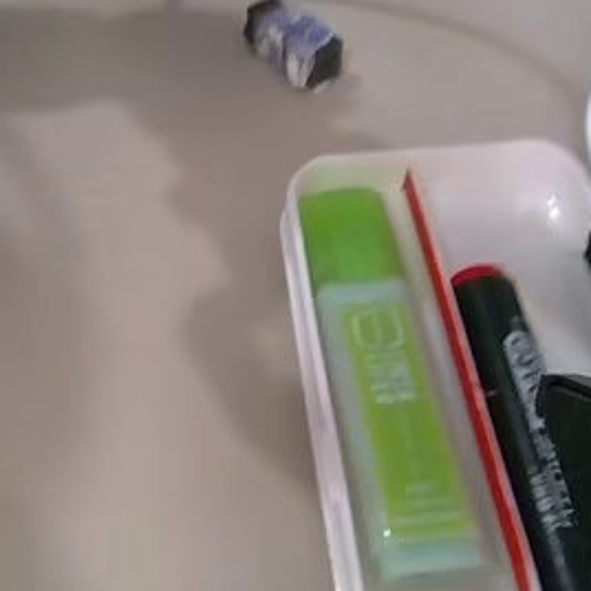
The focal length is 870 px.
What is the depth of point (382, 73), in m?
0.305
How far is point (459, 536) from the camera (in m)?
0.191
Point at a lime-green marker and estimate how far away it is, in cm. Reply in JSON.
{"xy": [411, 508], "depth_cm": 19.4}
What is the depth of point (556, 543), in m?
0.184
